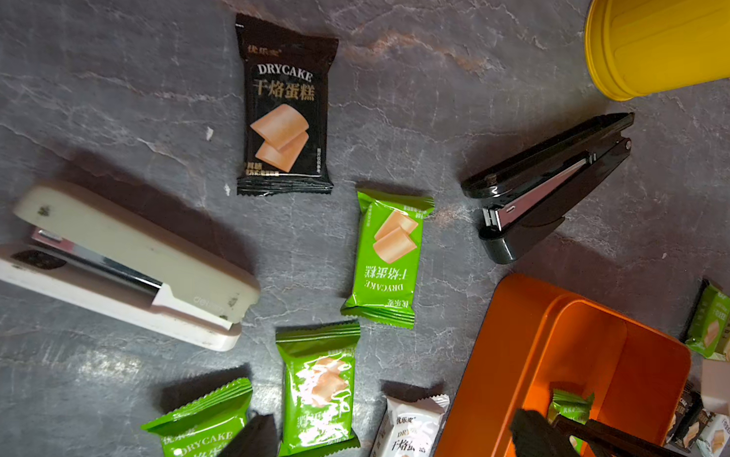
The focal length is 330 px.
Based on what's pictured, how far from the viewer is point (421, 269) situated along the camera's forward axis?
0.240 m

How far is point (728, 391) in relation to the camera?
18.3cm

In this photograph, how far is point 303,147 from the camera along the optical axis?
0.192 metres

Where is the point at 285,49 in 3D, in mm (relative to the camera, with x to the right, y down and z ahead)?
(-41, -89, 186)

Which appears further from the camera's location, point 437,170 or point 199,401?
point 437,170

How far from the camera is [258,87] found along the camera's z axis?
0.182 meters

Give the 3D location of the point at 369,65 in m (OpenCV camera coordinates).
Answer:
(0.004, -0.094, 0.212)

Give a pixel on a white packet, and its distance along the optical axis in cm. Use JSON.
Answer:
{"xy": [398, 453], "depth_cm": 23.5}

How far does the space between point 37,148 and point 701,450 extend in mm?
702

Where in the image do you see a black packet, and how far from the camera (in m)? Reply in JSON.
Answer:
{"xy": [284, 110], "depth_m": 0.187}

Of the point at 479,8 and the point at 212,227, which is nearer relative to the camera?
the point at 212,227

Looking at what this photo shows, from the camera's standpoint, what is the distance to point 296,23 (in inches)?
7.77

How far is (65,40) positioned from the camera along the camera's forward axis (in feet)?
0.559

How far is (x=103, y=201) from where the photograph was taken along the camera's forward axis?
0.170 meters

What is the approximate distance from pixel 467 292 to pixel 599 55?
202 mm

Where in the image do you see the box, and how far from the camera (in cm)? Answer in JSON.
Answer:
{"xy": [484, 382], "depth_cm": 23.9}

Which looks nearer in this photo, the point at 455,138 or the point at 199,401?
the point at 199,401

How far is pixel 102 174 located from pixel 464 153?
21.1 cm

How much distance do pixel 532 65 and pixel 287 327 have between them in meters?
0.250

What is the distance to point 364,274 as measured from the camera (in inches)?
8.34
